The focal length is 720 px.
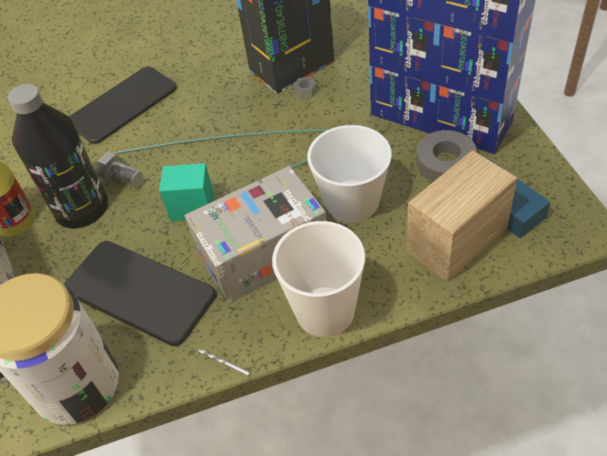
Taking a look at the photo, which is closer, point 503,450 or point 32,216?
point 32,216

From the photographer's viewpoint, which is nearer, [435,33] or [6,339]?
[6,339]

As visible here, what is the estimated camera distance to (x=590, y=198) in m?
0.79

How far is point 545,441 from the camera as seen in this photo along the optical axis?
1272mm

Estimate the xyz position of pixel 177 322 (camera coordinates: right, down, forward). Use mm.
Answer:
(-127, 96, 729)

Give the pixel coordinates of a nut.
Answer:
(305, 87)

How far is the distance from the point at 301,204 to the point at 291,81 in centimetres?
27.1

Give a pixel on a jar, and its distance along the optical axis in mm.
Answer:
[54, 350], 590 mm

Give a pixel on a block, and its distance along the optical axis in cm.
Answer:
[459,214], 68.6 cm

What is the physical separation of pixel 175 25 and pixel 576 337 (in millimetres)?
938

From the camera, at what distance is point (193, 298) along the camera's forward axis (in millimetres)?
746

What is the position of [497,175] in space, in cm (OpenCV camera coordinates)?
(19.2, -5.1, 71.2)

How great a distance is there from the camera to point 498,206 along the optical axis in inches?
28.22

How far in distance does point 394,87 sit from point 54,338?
0.48 meters

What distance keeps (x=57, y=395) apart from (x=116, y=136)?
0.40m

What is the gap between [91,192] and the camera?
80.7cm

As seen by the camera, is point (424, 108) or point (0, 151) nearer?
point (424, 108)

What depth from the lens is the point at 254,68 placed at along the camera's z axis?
0.96 meters

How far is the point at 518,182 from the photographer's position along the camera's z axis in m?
0.78

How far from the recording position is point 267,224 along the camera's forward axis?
71.9 centimetres
